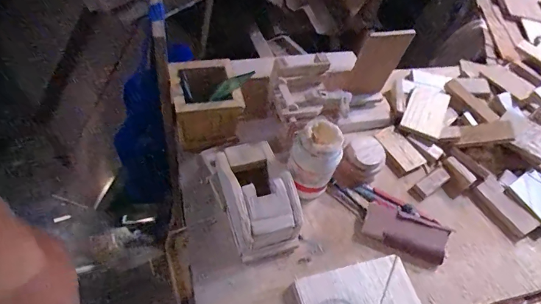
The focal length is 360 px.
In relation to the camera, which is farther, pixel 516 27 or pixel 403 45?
pixel 516 27

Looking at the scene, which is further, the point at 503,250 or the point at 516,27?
the point at 516,27

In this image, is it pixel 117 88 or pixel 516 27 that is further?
pixel 516 27

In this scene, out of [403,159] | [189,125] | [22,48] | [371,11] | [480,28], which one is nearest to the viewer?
[22,48]

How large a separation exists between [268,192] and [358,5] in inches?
30.08

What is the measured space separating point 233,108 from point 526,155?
1.846 feet

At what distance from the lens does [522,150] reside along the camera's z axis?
0.685m

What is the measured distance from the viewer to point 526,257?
61.0cm

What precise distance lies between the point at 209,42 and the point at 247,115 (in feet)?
1.597

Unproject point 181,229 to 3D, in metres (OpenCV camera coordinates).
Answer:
(-0.250, 0.219, 1.015)

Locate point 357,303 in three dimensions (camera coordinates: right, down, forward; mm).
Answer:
(124, 215, 514)

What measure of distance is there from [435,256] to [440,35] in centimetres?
95.4

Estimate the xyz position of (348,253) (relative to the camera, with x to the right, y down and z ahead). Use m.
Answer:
(0.125, 0.162, 0.577)

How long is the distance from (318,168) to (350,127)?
0.211m

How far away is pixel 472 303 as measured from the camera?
21.70 inches

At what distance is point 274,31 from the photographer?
1.053 m

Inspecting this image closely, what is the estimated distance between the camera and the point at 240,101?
0.579m

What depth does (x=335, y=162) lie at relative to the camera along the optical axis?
0.555m

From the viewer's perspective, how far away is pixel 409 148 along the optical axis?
68.4 centimetres

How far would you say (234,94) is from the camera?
572 millimetres

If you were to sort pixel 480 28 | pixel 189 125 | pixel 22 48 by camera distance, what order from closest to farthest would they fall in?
pixel 22 48
pixel 189 125
pixel 480 28

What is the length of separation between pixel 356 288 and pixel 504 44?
79.8 cm

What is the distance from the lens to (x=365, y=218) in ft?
1.979
